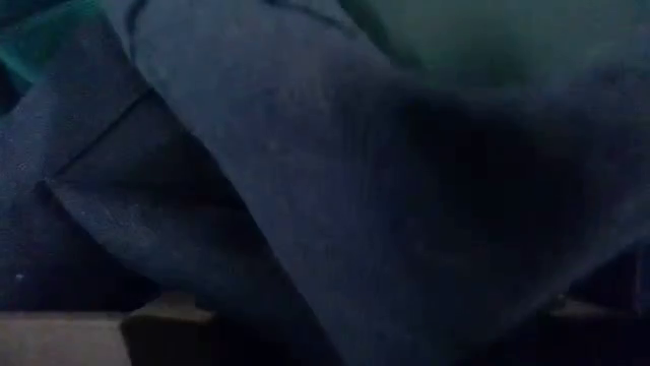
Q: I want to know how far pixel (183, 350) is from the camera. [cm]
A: 4.7 cm
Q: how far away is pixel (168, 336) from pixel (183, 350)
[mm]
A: 4 mm
